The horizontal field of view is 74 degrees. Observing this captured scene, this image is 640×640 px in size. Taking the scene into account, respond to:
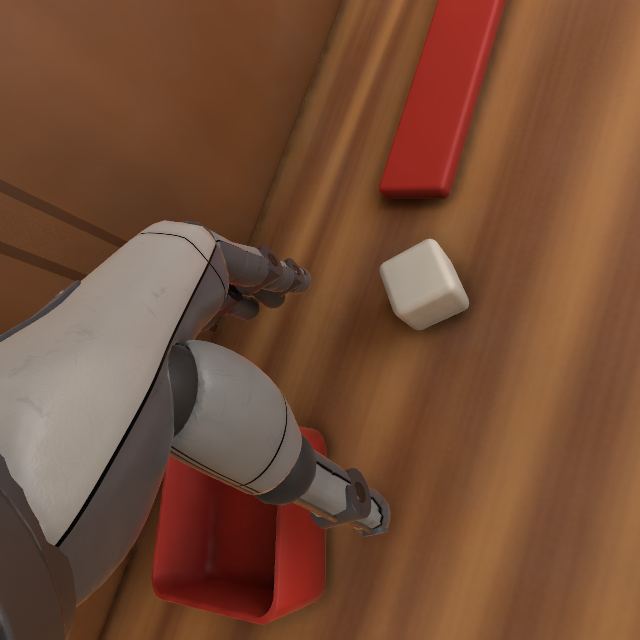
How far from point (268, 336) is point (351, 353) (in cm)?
6.3

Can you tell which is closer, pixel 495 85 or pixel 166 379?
pixel 166 379

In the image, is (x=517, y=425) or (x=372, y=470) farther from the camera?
(x=372, y=470)

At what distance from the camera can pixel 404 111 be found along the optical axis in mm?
244

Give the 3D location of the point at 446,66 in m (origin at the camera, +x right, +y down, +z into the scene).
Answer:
(0.071, -0.143, 0.237)

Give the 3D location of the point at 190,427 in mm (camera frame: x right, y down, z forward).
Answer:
(-29, 24, 94)

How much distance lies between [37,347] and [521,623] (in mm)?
183

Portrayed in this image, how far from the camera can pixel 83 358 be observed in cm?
7.6

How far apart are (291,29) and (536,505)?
31.9cm

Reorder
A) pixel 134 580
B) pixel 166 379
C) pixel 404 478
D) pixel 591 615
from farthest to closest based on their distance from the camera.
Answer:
1. pixel 134 580
2. pixel 404 478
3. pixel 591 615
4. pixel 166 379

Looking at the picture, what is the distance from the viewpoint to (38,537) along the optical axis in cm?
6.1

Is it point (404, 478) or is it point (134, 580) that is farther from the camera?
point (134, 580)

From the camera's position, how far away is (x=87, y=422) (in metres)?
0.071

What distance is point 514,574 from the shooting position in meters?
0.161

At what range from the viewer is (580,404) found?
0.166 metres

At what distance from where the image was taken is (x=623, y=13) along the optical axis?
203 mm

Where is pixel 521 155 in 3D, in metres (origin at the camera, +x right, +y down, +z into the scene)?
(0.101, -0.082, 0.210)

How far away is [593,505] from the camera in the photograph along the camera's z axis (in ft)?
0.506

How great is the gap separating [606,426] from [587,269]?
6.5cm

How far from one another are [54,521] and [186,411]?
0.114 ft

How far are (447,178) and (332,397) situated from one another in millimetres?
130

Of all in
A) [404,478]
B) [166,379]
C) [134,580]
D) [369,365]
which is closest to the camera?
[166,379]

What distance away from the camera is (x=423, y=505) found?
7.33 inches
